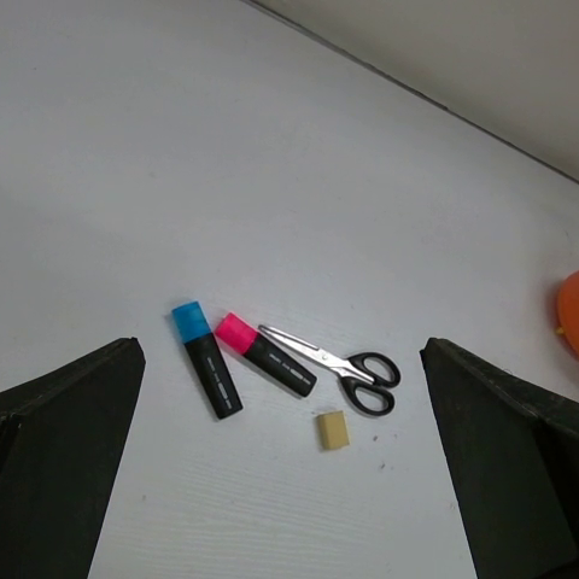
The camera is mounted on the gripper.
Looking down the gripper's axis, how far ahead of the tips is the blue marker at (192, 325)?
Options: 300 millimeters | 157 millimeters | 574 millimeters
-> 157 millimeters
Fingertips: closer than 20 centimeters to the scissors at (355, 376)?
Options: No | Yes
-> No
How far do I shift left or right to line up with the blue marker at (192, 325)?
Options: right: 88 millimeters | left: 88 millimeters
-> left: 88 millimeters
